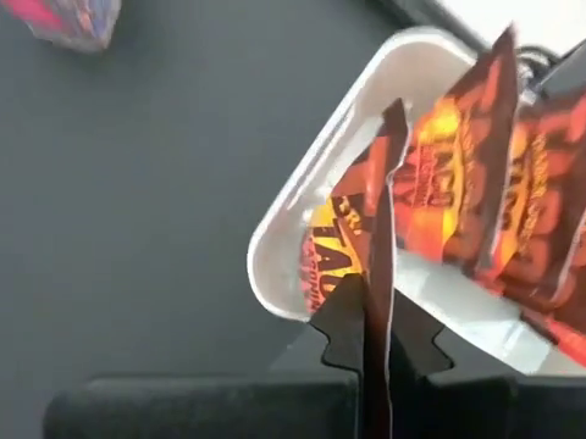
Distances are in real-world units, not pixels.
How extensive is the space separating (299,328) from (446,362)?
0.191 m

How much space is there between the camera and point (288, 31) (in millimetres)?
254

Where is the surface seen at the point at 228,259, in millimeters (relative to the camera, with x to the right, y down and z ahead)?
(-38, 24, 245)

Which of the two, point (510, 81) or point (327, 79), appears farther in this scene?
point (327, 79)

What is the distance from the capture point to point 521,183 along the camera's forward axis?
151 millimetres

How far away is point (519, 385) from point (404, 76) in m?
0.170

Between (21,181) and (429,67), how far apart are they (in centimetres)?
23.9

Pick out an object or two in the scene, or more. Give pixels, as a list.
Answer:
- sachet [377, 232]

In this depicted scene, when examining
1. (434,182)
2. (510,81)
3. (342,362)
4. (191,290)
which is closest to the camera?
(342,362)

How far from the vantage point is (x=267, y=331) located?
242 mm

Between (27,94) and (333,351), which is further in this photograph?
(27,94)

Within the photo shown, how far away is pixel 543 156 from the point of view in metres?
0.142

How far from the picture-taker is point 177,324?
243mm

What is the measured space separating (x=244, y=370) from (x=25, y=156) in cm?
18.3

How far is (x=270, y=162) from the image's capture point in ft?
0.816

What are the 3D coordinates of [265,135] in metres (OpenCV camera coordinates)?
(-0.017, -0.052, 0.250)

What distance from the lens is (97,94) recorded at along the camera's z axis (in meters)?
0.252

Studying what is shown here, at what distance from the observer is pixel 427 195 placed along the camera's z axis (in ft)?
0.549
